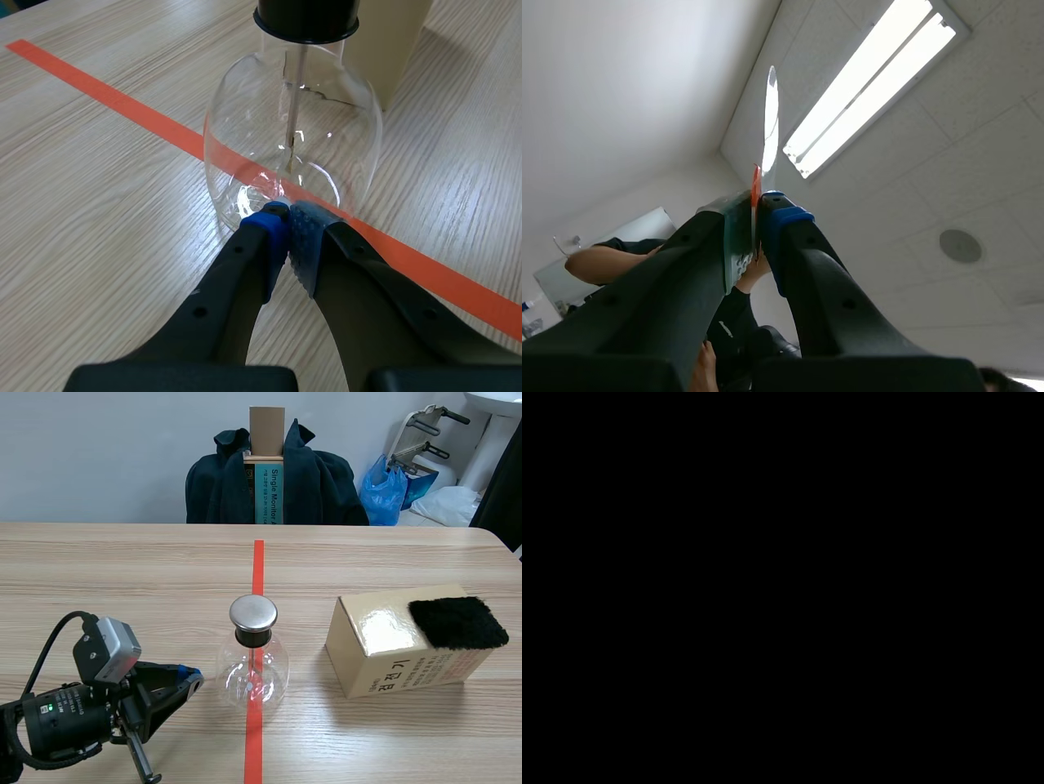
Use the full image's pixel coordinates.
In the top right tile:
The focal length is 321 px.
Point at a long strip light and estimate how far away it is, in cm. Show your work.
Location: (873, 82)
Edges: (844, 67), (882, 105)
Span in pixels = √((882 − 844)² + (105 − 67)²) = 54 px
Real span ≈ 21.9 cm
Distance from the camera = focal length × real span / span in pixels = 321 × 21.9 / 54 = 130.2 cm
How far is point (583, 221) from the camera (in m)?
2.166
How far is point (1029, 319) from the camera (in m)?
1.366
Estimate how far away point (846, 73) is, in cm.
130.2
